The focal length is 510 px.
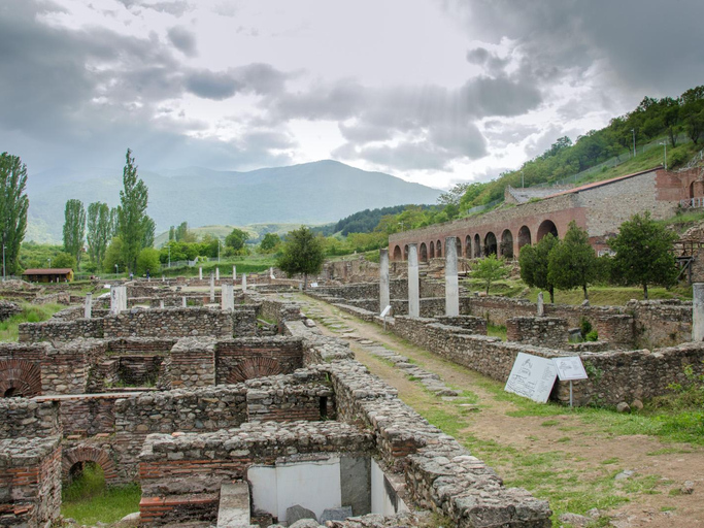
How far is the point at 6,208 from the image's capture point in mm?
58607

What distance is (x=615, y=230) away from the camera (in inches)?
1553

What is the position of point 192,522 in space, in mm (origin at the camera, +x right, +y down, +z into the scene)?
(-1485, 2402, 4759)

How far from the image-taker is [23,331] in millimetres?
12843

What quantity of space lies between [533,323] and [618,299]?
41.4 ft

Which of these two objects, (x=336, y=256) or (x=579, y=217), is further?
(x=336, y=256)

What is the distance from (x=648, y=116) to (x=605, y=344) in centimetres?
7260

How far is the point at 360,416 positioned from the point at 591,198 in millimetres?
39760

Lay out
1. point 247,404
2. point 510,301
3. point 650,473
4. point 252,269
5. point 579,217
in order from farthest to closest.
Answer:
point 252,269
point 579,217
point 510,301
point 247,404
point 650,473

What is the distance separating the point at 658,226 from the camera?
22.3 meters

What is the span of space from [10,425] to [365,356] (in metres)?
6.78

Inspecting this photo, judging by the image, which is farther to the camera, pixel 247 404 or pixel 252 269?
pixel 252 269

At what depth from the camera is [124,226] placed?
2299 inches

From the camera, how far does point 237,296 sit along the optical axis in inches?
974

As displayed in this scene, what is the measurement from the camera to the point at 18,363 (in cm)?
998

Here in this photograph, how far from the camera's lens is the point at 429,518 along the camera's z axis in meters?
3.48

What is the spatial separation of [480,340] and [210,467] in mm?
6598

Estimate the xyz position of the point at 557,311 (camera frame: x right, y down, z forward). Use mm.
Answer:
(8023, 1878, 19707)

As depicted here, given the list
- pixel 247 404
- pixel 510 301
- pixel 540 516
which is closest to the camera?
pixel 540 516

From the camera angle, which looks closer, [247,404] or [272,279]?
[247,404]

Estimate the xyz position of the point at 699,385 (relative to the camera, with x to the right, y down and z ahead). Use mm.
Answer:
(6013, 2098, 8669)

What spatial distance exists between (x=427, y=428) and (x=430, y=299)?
17.2 metres

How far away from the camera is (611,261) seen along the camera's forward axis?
22.9m
